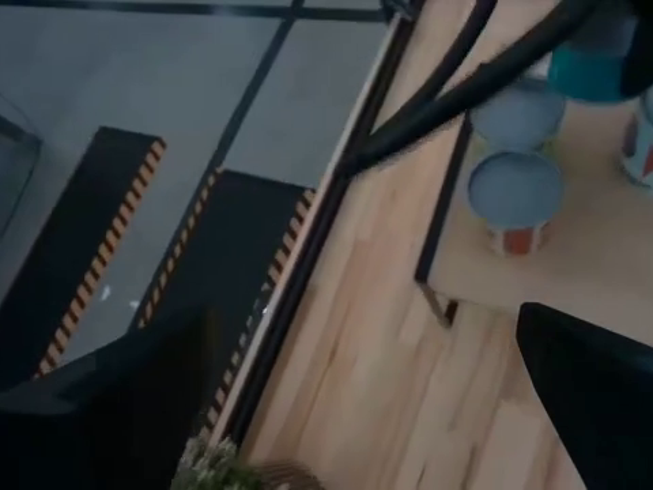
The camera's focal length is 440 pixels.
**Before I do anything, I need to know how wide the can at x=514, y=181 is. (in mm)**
Maybe 58 mm.

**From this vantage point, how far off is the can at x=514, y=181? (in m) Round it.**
0.31 m from the camera.

